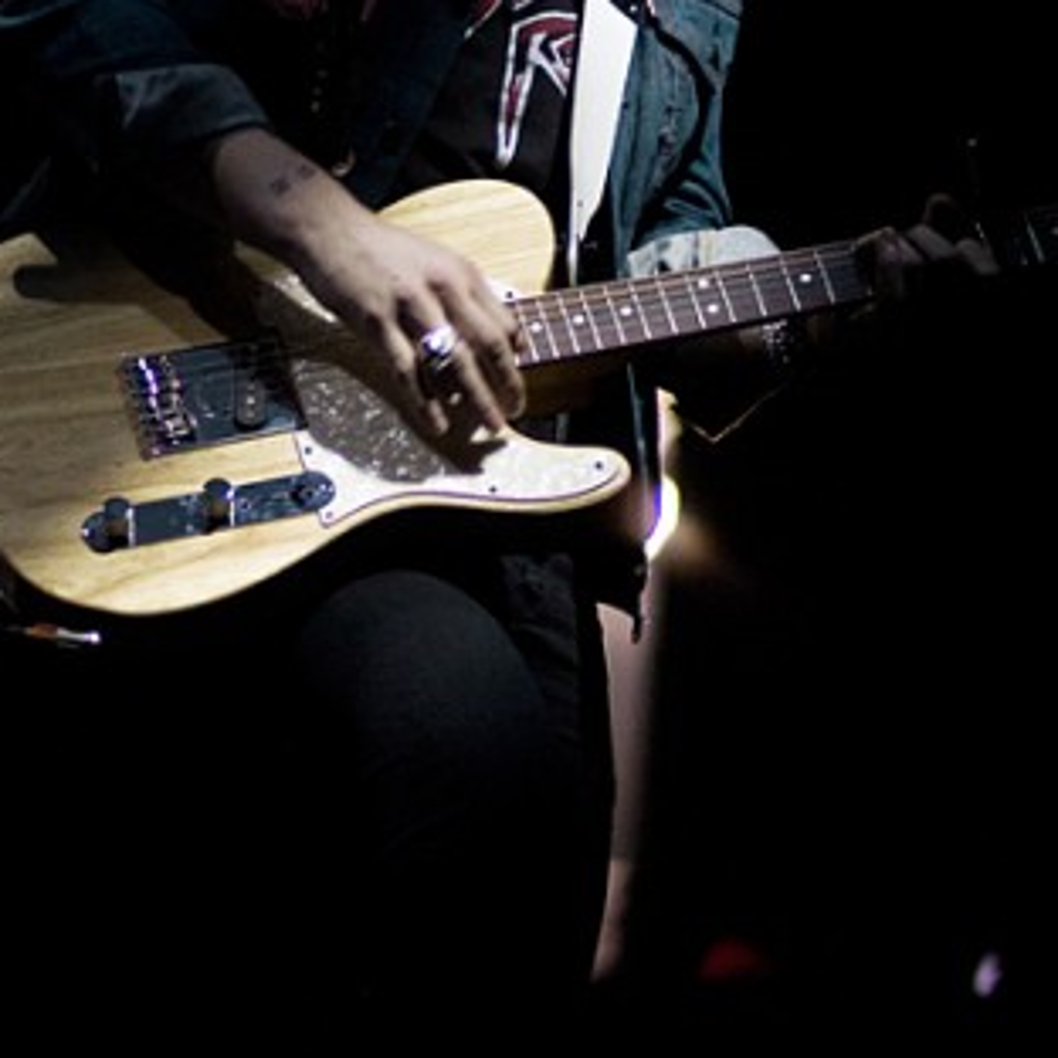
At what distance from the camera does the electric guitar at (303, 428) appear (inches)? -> It's about 36.5 in away.
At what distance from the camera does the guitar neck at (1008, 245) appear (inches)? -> It's about 43.2 in away.
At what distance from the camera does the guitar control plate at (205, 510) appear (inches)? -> It's about 34.8 in away.
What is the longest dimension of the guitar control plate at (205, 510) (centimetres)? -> I make the guitar control plate at (205, 510) about 14.1 cm.
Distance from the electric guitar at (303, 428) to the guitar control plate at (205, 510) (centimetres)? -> 7.8 cm
